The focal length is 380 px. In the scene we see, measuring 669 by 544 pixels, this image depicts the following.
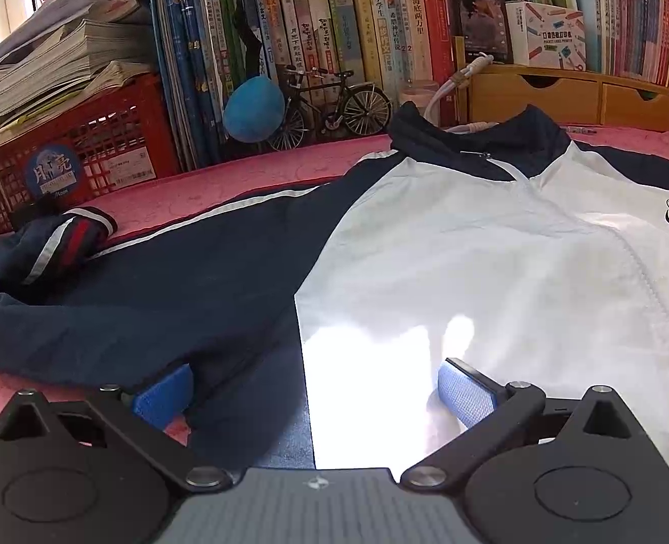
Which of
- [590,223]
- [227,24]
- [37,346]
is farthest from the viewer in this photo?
[227,24]

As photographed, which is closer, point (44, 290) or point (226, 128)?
point (44, 290)

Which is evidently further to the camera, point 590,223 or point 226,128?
point 226,128

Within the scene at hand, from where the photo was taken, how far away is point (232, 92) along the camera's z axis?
15.89 inches

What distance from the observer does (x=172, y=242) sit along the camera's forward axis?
0.901 feet

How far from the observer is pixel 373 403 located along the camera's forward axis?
139mm

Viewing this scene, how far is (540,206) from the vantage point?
0.824 feet

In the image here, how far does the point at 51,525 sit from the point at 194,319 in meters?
0.131

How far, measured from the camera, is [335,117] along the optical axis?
0.449m

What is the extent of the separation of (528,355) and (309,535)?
0.130m

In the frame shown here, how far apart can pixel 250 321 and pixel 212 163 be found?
324 mm

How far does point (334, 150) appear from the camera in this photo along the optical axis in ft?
1.369

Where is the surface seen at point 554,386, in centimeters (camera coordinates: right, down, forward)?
(8.8, 4.5, 12.7)

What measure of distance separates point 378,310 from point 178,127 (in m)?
0.357

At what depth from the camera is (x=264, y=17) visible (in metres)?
0.375

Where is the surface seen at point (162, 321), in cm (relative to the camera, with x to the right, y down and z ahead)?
(-7.9, 2.3, 15.9)

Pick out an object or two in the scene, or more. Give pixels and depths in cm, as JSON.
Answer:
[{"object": "pink tablecloth", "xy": [227, 183], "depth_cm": 38.2}, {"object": "red crate", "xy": [81, 148], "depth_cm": 38.3}, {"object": "wooden drawer box", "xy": [572, 92], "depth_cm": 42.6}, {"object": "model bicycle", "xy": [334, 103], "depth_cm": 44.2}, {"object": "striped cuff", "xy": [81, 234], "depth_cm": 26.0}]

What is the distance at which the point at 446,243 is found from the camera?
218mm
